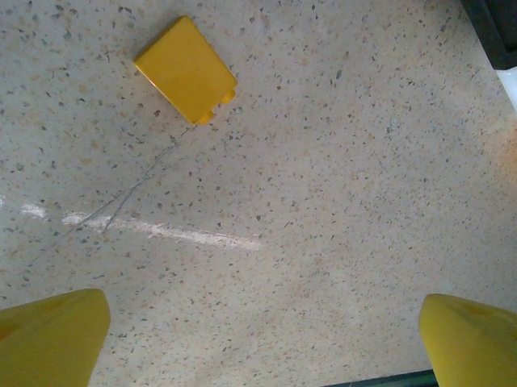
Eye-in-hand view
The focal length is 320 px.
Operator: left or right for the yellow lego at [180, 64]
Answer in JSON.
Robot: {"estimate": "left"}
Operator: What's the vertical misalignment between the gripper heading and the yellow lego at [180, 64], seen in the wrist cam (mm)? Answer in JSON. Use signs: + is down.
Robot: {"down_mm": -60}
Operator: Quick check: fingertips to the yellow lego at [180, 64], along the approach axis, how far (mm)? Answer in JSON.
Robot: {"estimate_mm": 85}
